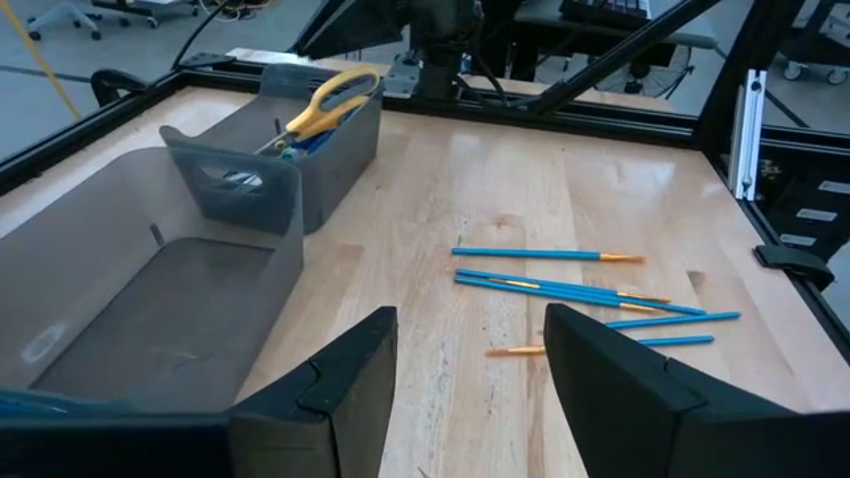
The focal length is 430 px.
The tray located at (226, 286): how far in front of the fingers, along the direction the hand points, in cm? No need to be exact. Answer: 20
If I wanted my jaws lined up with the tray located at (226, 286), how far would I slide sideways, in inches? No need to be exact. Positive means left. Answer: 7
